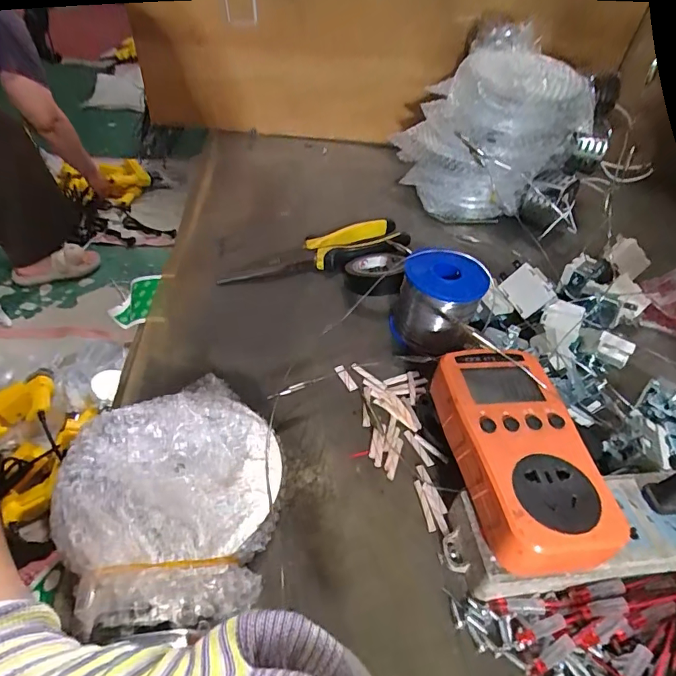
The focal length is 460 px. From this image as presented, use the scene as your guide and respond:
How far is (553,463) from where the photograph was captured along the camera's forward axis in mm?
239

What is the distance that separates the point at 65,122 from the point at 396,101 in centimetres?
100.3

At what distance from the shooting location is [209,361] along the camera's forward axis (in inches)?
13.69

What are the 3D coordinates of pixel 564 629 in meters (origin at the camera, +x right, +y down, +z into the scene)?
(0.116, 0.149, 0.234)

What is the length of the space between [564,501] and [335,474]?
133 millimetres

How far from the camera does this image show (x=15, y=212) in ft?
4.266

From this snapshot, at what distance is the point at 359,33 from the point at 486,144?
208 mm

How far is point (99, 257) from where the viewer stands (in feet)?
5.005

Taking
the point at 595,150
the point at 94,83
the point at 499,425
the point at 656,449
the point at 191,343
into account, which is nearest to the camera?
the point at 499,425

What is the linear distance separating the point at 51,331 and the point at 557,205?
1.336 meters

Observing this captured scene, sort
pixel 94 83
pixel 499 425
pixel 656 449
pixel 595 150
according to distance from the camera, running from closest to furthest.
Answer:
1. pixel 499 425
2. pixel 656 449
3. pixel 595 150
4. pixel 94 83

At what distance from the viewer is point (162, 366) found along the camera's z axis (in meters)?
0.344

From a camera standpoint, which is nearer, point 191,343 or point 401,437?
point 401,437

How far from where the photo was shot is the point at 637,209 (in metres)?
0.572

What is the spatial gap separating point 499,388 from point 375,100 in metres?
0.665

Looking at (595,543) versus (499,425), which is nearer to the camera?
(595,543)

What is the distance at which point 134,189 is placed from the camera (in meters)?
1.680

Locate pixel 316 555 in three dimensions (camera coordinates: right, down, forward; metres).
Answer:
(-0.012, 0.123, 0.260)

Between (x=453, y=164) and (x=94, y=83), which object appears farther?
(x=94, y=83)

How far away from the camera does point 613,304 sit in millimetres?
402

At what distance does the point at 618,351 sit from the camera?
0.354 metres

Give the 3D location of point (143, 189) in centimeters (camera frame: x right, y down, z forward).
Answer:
(-72.7, -55.4, 171.1)

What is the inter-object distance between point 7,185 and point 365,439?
1.393 m
